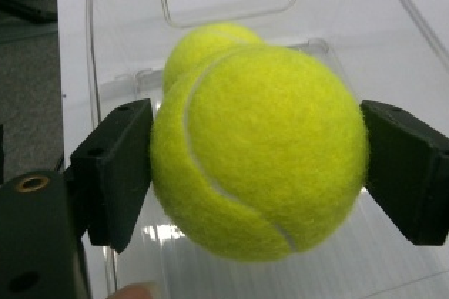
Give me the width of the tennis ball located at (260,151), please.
2.7 in
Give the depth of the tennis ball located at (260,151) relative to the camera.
3.3 in
